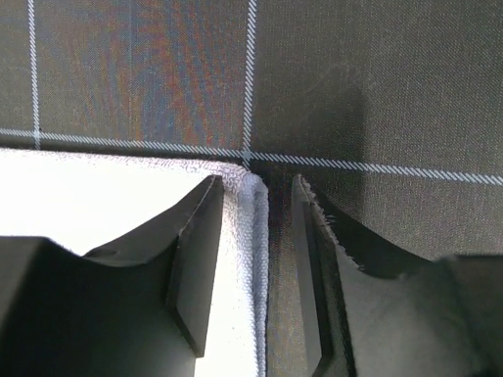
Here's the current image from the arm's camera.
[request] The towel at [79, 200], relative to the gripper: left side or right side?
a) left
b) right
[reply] a) left
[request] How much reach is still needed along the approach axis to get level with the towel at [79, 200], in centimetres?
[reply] 1.0 centimetres
